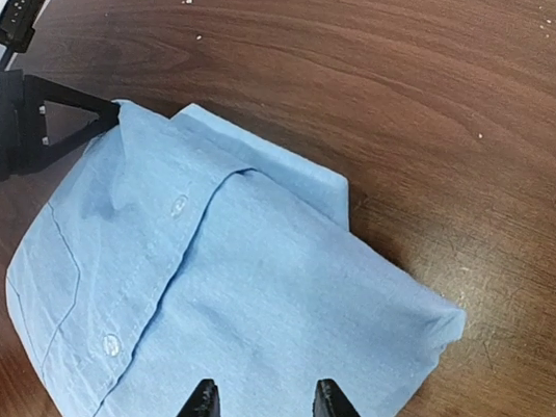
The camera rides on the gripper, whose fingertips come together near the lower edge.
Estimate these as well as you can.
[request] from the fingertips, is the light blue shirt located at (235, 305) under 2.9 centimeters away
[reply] No
